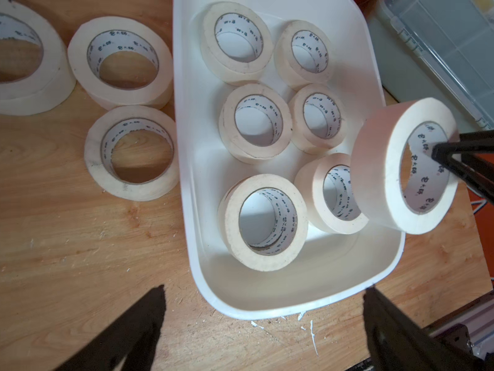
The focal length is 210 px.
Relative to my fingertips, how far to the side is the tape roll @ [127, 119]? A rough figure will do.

Left 17 cm.

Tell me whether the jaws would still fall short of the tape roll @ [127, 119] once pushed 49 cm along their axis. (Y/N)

N.

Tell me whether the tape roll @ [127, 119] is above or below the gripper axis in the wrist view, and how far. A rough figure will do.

Up 3 cm.

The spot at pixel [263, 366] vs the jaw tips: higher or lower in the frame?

Lower.

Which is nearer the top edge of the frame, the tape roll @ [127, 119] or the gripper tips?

The tape roll @ [127, 119].

